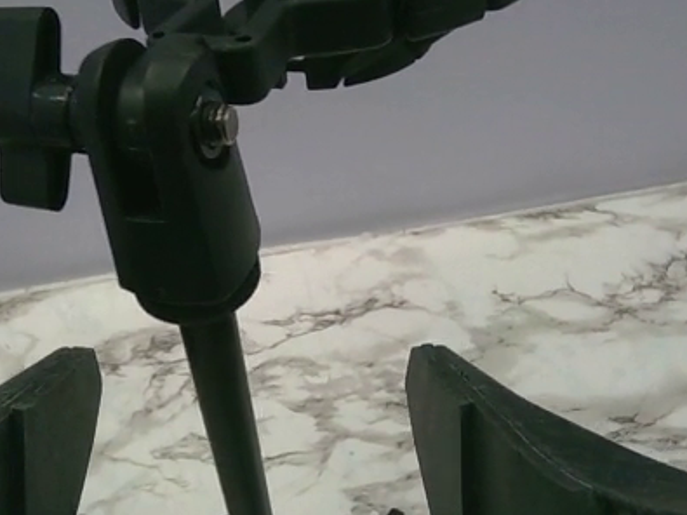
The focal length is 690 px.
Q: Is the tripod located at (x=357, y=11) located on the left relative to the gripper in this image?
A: no
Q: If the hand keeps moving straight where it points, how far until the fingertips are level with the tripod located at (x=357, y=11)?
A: The tripod located at (x=357, y=11) is 2.4 centimeters ahead.
